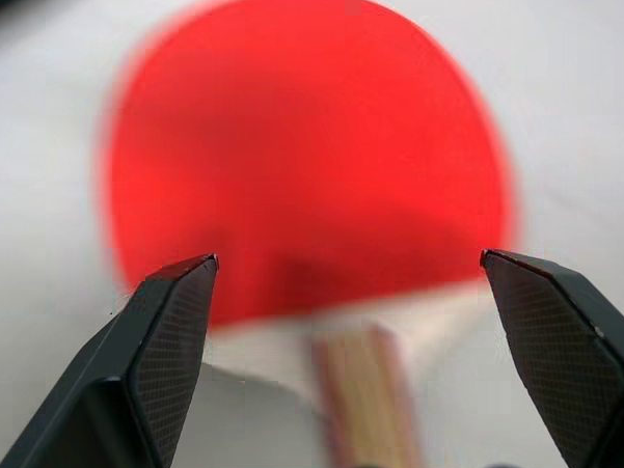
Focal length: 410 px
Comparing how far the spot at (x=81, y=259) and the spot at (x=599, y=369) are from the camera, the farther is the spot at (x=81, y=259).
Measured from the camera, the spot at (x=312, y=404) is 13.2 cm away.
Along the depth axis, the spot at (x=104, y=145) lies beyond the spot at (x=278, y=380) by 2.2 cm.
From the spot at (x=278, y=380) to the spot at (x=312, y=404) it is 1.4 cm.
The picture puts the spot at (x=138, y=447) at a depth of 6.3 cm.
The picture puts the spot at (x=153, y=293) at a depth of 7.3 cm.
